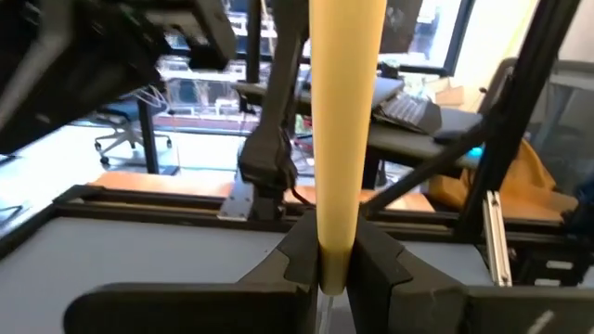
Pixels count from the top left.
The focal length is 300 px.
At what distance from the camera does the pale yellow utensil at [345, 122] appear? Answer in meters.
0.056 meters

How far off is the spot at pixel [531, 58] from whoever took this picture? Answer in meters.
0.420 meters

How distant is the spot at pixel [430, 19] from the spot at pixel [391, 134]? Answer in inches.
113.6 inches

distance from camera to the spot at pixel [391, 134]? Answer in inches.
35.7 inches

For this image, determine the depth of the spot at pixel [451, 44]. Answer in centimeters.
317.5 centimeters

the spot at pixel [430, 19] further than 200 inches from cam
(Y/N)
N

